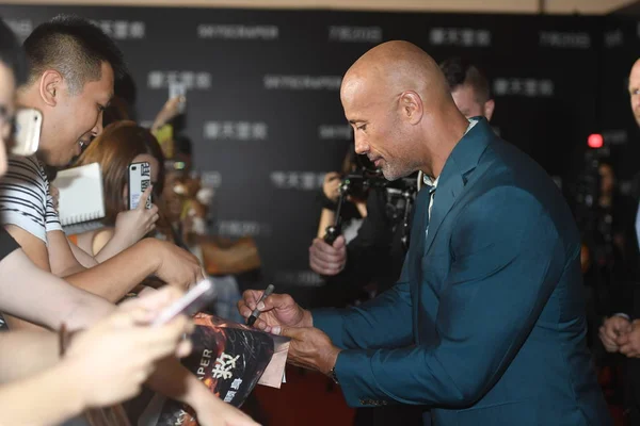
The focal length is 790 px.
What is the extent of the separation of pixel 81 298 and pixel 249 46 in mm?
4815

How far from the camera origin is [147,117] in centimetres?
597

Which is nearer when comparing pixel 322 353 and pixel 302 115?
pixel 322 353

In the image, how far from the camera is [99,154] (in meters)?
2.71

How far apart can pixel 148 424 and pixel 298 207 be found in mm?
4589

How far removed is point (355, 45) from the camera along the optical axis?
19.4 ft

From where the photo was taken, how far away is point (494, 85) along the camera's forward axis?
5996 millimetres

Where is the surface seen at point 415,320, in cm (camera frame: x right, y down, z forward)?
(24, 27, 197)

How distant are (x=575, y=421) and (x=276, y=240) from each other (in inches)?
174

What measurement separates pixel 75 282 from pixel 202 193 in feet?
12.2

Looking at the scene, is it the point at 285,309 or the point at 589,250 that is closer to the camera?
the point at 285,309

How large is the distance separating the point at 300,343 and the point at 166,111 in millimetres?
3608

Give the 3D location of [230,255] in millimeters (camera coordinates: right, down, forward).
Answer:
(-494, 234, 4359)

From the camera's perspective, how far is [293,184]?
19.9ft

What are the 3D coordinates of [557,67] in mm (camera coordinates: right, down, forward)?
(1816, -1114, 6016)

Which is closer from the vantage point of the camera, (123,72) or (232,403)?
(232,403)

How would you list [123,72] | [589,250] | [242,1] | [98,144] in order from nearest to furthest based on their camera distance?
[123,72]
[98,144]
[589,250]
[242,1]

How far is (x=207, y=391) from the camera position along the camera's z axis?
135 centimetres

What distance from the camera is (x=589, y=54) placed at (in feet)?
19.8

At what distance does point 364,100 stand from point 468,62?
114 cm

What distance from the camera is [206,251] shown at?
176 inches

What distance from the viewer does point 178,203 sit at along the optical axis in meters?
3.72

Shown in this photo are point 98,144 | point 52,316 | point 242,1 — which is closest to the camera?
point 52,316
